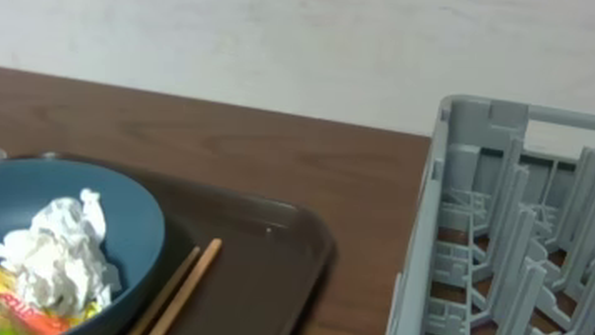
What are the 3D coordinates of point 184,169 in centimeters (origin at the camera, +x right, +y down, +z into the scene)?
(-10.5, 0.2, 51.0)

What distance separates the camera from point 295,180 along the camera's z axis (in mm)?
504

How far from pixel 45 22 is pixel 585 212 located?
2.067ft

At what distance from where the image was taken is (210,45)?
0.630 m

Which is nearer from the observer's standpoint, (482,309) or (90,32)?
(482,309)

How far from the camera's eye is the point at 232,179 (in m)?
0.500

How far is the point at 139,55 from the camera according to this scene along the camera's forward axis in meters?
0.661

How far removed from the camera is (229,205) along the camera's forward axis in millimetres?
446

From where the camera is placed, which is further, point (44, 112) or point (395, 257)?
point (44, 112)

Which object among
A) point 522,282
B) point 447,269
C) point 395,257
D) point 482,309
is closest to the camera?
point 522,282

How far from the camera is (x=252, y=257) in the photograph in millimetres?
393

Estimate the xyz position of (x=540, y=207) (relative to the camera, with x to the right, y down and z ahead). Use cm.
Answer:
(20.6, 3.4, 44.8)

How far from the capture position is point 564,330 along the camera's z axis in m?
0.335

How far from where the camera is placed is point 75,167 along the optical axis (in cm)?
40.0

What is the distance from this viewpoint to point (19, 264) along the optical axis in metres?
0.322

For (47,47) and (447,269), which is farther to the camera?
(47,47)

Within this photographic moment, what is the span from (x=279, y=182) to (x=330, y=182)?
1.90 inches

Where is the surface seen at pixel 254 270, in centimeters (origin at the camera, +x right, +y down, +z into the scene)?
(-3.0, 7.3, 38.0)

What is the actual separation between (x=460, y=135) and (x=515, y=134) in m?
0.043

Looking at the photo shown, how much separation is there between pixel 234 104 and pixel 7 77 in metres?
0.290

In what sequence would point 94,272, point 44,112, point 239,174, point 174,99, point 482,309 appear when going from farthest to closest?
point 174,99
point 44,112
point 239,174
point 482,309
point 94,272

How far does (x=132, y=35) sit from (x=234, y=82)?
5.26 inches

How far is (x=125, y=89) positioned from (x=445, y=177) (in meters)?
0.416
